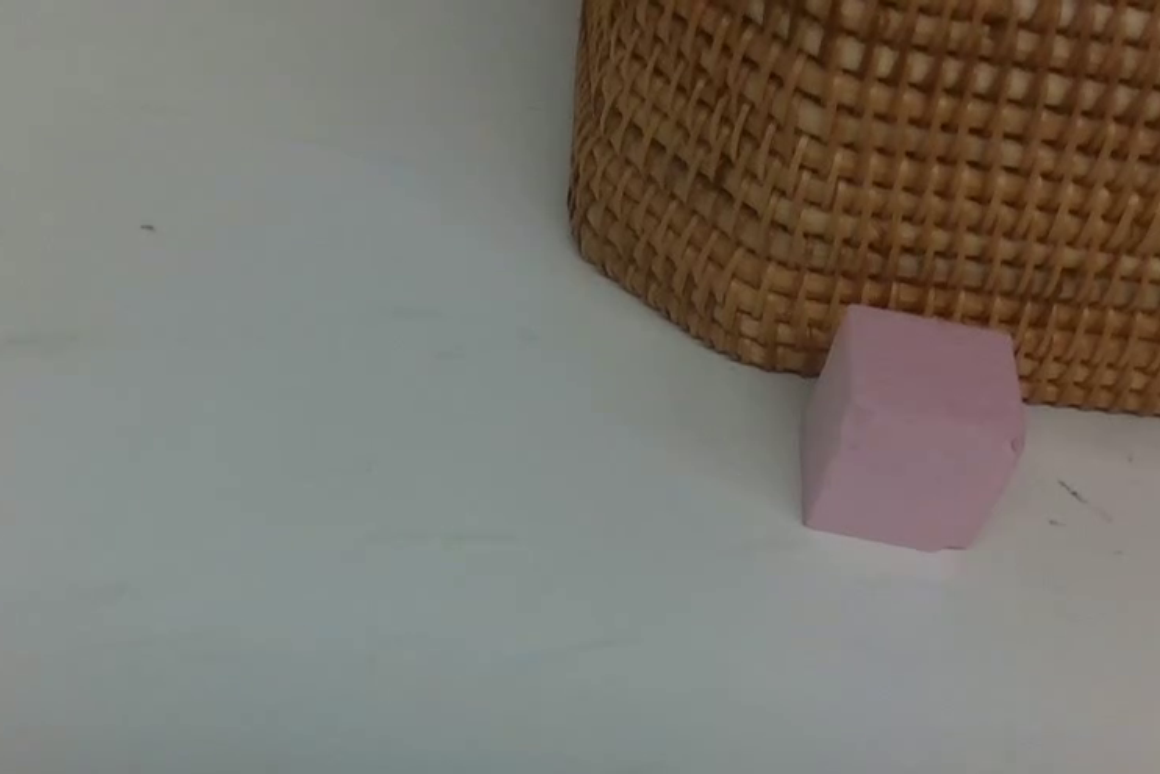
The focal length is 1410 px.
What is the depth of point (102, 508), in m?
0.290
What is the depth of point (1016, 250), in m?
0.306
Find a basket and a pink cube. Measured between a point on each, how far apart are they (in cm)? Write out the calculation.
Basket: at (1143, 182), depth ~ 29.3 cm
Pink cube: at (913, 416), depth ~ 28.0 cm
Offset across the image ~ 7.1 cm
Depth offset = 29.3 - 28.0 = 1.3 cm
Total distance = sqrt(offset across the image**2 + depth offset**2) = sqrt(7.1**2 + 1.3**2) = 7.2 cm
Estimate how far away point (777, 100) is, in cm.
28.8
